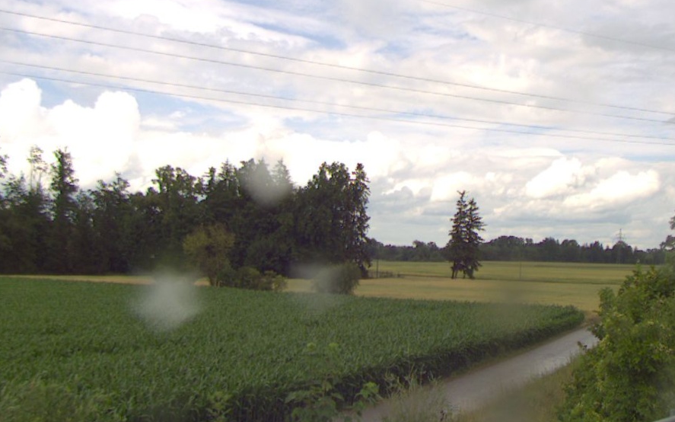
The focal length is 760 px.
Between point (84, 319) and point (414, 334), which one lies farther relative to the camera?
point (84, 319)

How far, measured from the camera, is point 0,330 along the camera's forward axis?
4041cm

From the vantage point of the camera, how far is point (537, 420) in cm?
2606

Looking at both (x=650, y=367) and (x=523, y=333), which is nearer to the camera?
(x=650, y=367)

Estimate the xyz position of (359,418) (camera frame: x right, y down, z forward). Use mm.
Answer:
(769, 6879, 25555)

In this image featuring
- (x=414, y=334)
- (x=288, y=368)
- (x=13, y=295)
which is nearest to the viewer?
(x=288, y=368)

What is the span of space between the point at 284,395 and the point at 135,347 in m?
12.6

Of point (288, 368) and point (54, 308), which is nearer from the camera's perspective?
point (288, 368)

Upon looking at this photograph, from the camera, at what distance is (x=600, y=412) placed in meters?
11.1

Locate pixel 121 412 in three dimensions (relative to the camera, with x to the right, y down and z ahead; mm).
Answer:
(-6133, 5510, 21234)

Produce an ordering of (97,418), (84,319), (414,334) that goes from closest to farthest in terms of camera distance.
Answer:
1. (97,418)
2. (414,334)
3. (84,319)

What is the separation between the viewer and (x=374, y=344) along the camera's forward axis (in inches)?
1439

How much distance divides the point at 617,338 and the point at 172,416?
15466 mm

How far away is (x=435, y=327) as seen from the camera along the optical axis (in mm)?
44523

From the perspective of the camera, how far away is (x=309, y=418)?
25655mm

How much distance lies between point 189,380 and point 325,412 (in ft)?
17.7

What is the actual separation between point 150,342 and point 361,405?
13344mm

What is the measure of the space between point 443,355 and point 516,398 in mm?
7637

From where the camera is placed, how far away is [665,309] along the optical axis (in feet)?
34.9

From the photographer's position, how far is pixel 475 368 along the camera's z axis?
37.4 meters

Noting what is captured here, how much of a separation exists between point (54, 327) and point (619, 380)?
38.4 meters

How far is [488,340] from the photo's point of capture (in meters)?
40.3

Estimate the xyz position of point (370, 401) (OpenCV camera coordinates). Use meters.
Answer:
(1.27, 7.08, 28.72)
